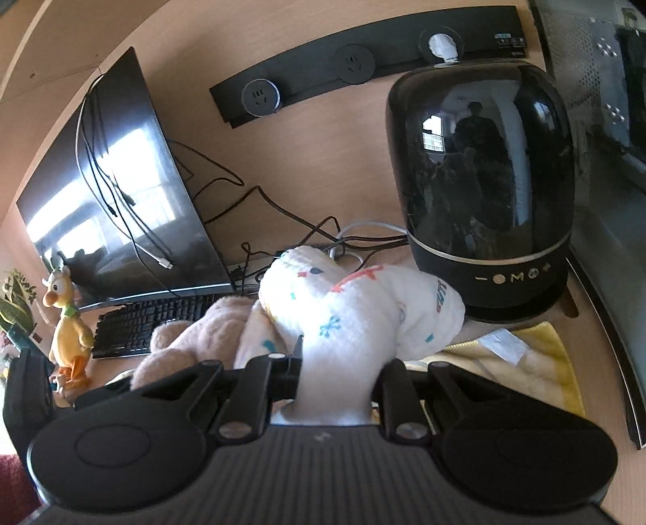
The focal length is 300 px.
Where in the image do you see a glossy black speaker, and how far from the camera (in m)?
(485, 182), 0.221 m

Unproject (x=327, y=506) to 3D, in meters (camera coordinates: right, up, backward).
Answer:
(0.001, -0.037, -0.036)

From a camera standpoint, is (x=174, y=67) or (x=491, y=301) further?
(x=174, y=67)

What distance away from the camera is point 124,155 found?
0.36 m

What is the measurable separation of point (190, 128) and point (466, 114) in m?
0.45

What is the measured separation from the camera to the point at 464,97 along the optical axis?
19.9 cm

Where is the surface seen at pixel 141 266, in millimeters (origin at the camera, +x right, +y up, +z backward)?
(-345, 8, -497)

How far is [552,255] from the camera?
0.719 ft

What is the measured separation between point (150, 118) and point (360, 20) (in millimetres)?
318

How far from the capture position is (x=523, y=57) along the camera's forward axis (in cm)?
27.4

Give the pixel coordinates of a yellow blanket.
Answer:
[537, 364]

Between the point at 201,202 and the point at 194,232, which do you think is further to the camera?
the point at 201,202

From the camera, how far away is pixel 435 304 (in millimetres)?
117

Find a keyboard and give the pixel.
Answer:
[153, 323]

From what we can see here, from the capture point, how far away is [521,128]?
0.602 feet

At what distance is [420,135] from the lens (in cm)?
24.0

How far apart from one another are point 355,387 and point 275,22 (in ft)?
1.55

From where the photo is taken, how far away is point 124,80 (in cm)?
29.2

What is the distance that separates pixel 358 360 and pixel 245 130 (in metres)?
0.47

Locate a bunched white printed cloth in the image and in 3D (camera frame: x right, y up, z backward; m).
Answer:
(355, 307), at (0.011, -0.012, -0.099)

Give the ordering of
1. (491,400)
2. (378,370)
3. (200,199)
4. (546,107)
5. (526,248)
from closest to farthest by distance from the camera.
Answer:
(491,400) → (378,370) → (546,107) → (526,248) → (200,199)
